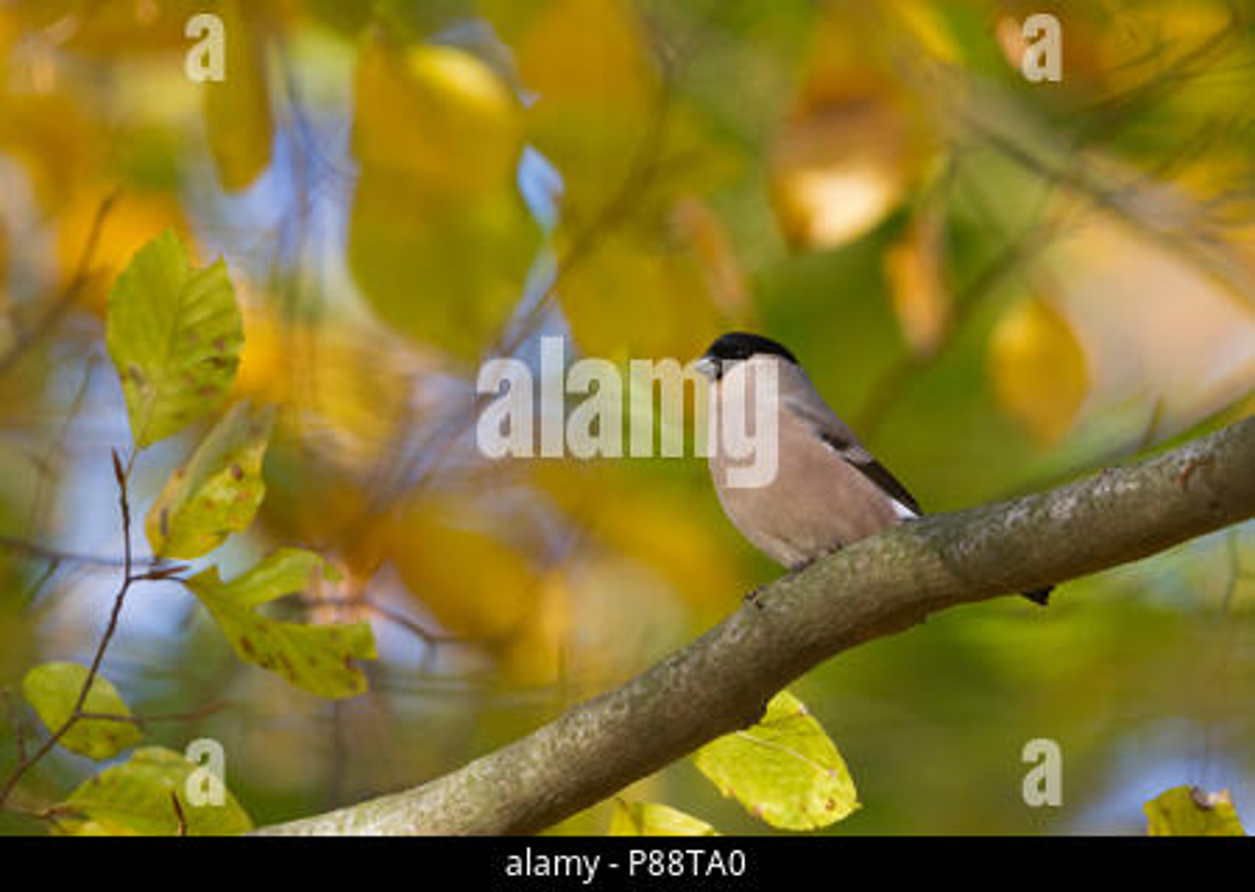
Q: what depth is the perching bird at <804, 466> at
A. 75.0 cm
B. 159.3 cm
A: A
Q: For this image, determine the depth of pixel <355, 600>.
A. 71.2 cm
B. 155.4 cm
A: A
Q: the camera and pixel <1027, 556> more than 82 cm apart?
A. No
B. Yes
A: A
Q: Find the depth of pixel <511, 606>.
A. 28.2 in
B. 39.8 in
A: A
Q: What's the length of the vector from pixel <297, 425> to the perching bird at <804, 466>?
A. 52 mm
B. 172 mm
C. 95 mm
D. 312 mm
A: B
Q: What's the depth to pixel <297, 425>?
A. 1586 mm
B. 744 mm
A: B
